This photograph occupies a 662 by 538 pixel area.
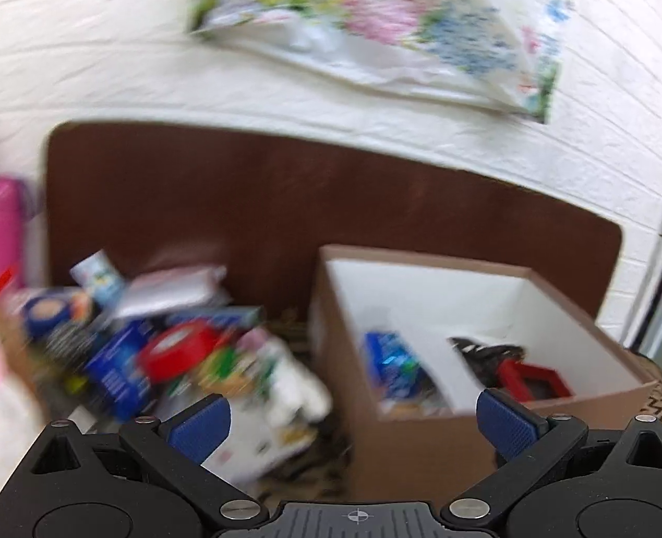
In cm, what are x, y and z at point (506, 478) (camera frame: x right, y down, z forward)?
(3.4, 4.0, 6.2)

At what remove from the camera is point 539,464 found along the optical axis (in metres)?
0.065

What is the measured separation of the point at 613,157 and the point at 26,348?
0.842m

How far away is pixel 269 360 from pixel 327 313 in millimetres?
82

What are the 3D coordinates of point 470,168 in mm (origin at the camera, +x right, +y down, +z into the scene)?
(187, -139, 496)

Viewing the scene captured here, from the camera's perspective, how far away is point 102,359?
27.2 cm

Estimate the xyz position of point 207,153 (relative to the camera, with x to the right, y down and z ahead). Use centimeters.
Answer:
(-13.6, -12.8, 40.3)

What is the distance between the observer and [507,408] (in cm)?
10.9

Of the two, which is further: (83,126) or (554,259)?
(554,259)

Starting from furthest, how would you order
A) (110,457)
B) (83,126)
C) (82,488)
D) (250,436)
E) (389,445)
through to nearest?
1. (83,126)
2. (250,436)
3. (389,445)
4. (110,457)
5. (82,488)

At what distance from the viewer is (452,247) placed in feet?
1.611

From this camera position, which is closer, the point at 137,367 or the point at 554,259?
the point at 137,367

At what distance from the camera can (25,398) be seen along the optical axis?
0.194m

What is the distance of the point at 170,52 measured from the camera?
36.7 cm

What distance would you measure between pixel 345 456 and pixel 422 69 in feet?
1.351

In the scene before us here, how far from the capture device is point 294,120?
43.1 cm

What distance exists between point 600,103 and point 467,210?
0.341m

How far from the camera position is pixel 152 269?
434 millimetres

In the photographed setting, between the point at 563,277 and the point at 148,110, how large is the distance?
24.73 inches

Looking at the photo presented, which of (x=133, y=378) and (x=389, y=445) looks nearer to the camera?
(x=389, y=445)

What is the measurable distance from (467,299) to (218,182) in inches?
13.97

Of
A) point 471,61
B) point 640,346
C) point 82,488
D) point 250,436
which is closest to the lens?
point 82,488

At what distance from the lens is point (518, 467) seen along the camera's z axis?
6.5 cm
